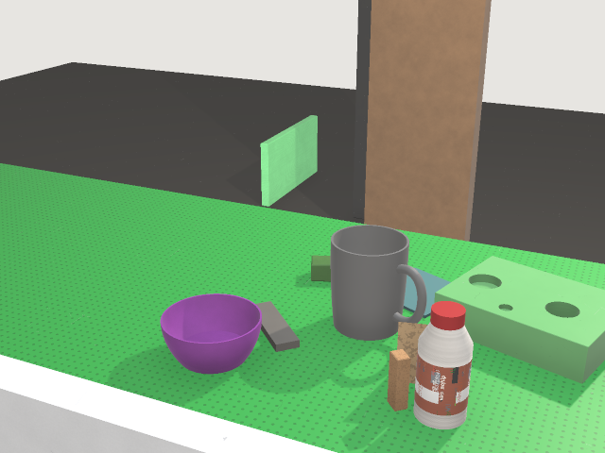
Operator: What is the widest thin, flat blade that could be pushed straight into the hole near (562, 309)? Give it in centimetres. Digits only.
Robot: 4
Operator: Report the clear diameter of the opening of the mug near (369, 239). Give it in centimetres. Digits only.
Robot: 8
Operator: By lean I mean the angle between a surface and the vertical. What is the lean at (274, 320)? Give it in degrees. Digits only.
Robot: 90
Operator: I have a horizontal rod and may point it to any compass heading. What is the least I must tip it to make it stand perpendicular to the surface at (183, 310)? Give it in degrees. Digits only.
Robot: 9
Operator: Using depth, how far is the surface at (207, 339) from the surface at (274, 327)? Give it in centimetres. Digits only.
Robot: 7
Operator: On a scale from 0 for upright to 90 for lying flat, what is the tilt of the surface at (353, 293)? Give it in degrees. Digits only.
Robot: 2
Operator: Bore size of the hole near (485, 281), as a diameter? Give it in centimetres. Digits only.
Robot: 4
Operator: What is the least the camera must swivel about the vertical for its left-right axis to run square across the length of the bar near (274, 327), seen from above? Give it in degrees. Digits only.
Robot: 21
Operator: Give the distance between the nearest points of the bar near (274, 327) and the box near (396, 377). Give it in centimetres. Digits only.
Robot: 13
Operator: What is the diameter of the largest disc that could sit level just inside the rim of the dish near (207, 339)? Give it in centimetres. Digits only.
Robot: 10
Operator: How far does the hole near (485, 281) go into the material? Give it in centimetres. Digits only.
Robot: 1
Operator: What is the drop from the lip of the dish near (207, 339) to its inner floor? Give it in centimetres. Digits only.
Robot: 4
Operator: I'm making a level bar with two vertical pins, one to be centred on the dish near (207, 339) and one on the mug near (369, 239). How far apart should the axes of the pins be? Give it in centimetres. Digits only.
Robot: 18
